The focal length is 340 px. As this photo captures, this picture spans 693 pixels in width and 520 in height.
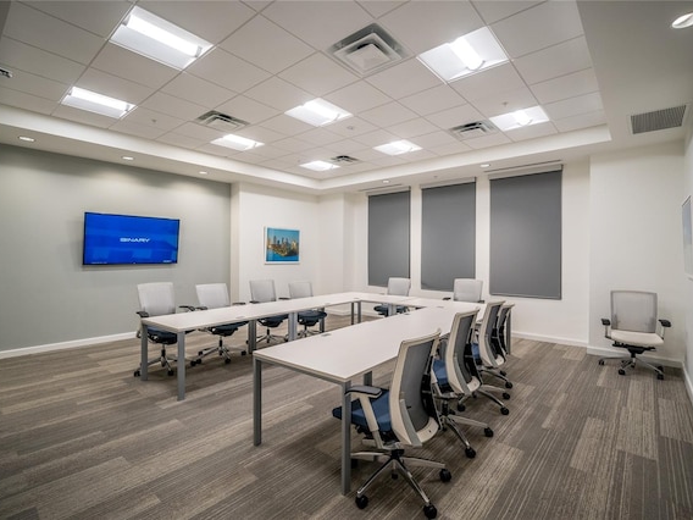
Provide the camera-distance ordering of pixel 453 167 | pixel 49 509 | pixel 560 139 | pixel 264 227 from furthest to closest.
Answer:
pixel 264 227 > pixel 453 167 > pixel 560 139 > pixel 49 509

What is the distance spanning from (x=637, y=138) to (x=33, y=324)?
8.46m

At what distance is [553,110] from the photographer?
12.7 feet

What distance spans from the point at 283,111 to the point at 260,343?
11.5 feet

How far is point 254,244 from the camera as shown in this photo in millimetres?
7190

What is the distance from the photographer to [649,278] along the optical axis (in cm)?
445

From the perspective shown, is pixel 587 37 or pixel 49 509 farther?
pixel 587 37

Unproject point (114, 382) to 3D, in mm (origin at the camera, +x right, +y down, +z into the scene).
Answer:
(-2582, 1363, 3832)

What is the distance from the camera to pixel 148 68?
10.3 ft

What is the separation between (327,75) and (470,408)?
11.2 ft

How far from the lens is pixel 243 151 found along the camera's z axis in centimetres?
558

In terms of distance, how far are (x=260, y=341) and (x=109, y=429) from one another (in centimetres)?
279

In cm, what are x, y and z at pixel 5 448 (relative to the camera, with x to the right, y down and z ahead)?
(-252, 139, 256)

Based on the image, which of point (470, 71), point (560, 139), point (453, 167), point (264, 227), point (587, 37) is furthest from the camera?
point (264, 227)

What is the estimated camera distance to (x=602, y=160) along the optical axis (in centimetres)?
479

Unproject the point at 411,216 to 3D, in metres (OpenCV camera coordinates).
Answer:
(1.41, -0.94, 7.32)

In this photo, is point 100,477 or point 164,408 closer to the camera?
point 100,477

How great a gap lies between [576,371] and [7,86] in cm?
696

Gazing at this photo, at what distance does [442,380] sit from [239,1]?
3.10m

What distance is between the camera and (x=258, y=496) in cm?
204

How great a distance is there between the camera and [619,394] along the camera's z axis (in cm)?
347

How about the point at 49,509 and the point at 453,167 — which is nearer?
the point at 49,509

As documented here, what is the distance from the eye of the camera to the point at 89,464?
2371 millimetres
